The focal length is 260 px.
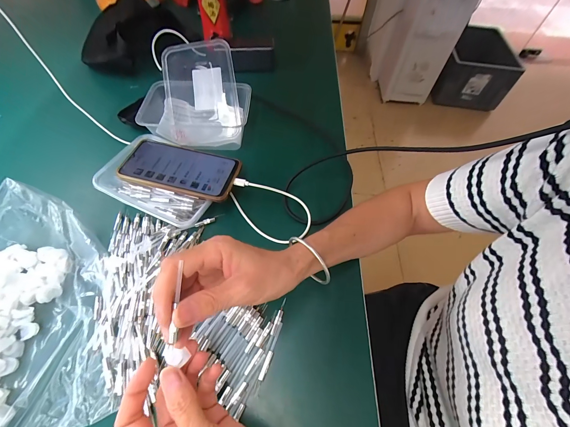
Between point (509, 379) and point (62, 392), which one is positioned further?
point (62, 392)

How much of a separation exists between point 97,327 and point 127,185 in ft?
0.637

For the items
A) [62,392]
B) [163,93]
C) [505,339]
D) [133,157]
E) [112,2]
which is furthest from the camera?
[112,2]

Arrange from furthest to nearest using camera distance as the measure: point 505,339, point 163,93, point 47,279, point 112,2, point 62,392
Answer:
point 112,2 → point 163,93 → point 47,279 → point 62,392 → point 505,339

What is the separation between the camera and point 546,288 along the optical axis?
8.26 inches

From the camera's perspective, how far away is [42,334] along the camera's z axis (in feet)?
0.965

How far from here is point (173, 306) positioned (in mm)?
192

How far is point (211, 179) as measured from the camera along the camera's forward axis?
0.366m

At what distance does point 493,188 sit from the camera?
25.4 cm

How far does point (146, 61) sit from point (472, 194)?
0.646 meters

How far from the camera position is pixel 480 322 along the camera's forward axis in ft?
0.835

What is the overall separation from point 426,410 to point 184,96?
59.8 centimetres

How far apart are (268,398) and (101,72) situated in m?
0.723

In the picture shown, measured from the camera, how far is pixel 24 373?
0.277 meters

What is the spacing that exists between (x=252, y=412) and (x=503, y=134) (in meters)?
2.474

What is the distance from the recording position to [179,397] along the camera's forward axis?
0.631 ft

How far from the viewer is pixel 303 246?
266 millimetres

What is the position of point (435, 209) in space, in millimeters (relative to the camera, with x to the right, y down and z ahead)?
(180, -5, 313)

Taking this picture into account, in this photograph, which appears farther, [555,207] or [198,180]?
[198,180]

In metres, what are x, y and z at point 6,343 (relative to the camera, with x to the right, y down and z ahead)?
(-0.299, 0.140, 0.279)

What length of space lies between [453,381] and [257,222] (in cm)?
29.2

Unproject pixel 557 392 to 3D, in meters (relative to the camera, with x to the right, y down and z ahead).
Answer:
(0.189, 0.125, 0.180)

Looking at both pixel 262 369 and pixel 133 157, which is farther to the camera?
pixel 133 157
